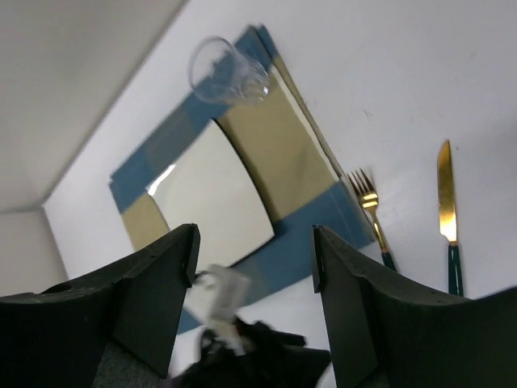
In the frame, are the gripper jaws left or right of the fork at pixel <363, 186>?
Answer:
left
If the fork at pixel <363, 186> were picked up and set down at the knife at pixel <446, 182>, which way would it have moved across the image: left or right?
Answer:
right
